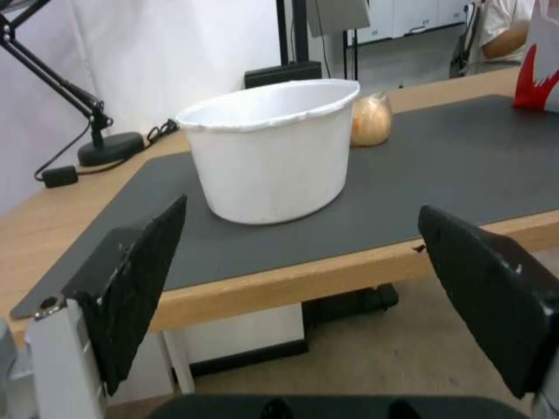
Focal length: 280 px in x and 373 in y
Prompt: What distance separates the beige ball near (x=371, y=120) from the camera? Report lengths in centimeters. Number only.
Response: 45.4

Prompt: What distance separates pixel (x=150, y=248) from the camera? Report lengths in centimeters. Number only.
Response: 9.9

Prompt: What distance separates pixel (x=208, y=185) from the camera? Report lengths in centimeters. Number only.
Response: 32.7

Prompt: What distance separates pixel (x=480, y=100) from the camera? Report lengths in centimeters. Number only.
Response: 61.2

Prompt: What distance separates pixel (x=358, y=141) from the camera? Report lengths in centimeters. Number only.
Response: 47.1

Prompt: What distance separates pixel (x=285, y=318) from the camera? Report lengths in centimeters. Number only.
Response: 112.6

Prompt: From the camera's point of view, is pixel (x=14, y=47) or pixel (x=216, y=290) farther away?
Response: pixel (x=14, y=47)

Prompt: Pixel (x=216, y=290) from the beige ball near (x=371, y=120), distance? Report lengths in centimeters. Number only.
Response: 32.9

